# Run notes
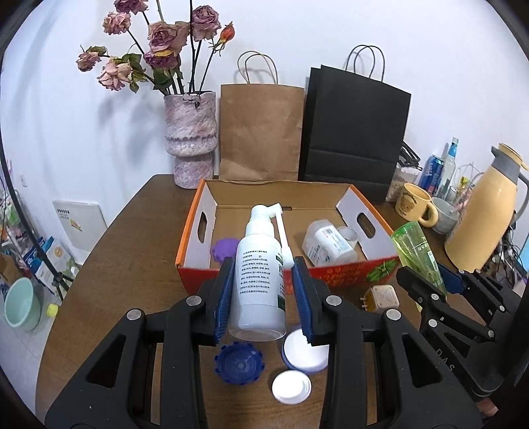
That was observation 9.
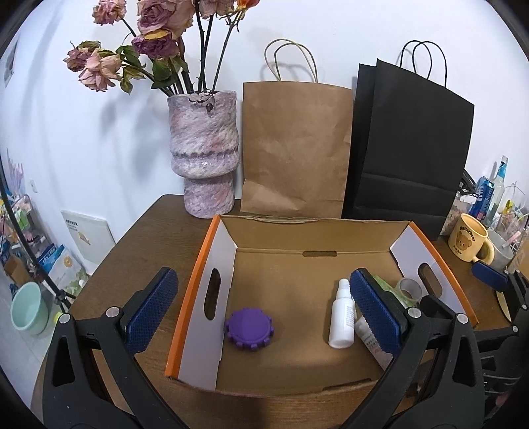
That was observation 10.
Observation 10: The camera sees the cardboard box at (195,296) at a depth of 17.2 cm.
